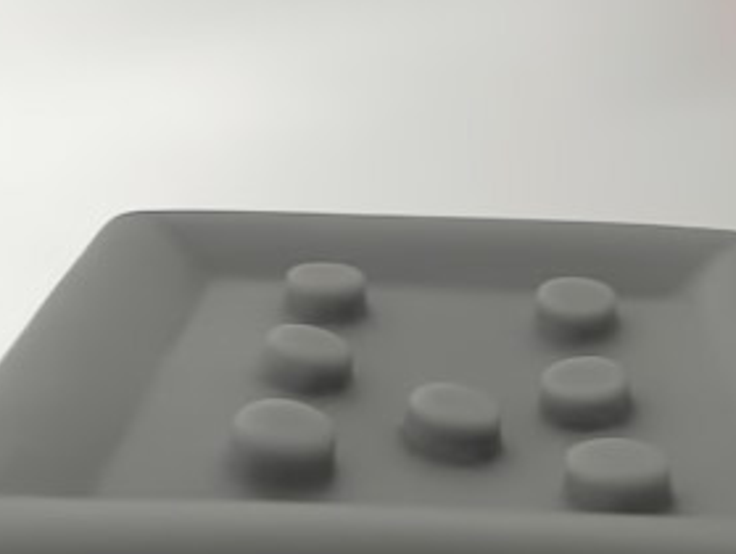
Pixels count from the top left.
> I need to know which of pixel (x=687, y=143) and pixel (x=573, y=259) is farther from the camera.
pixel (x=687, y=143)
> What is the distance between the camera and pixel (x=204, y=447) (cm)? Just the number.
7.9
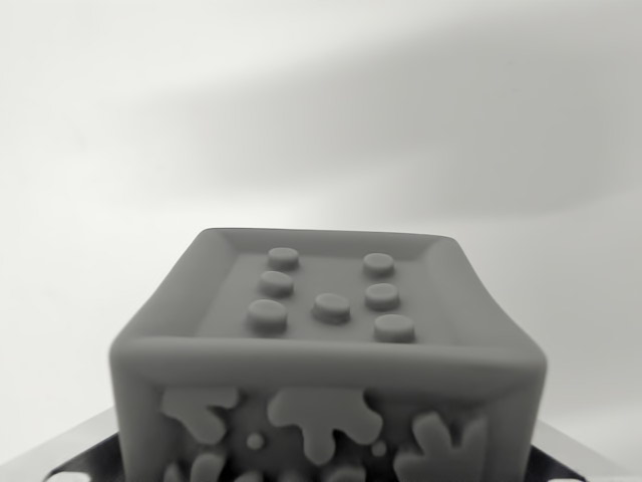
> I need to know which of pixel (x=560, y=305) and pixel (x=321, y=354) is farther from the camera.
pixel (x=560, y=305)
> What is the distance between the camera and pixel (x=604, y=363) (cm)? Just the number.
24.8
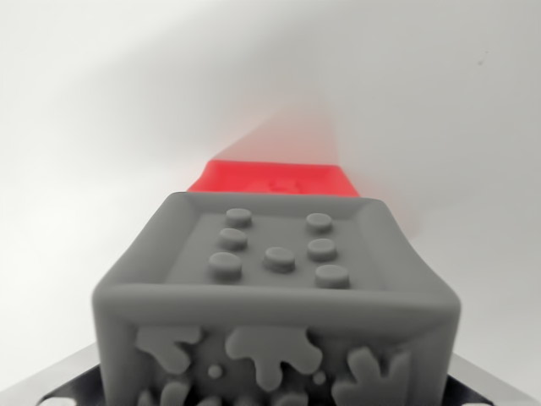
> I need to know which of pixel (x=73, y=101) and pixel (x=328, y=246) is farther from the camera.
pixel (x=73, y=101)
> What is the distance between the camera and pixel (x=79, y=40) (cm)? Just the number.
15.9
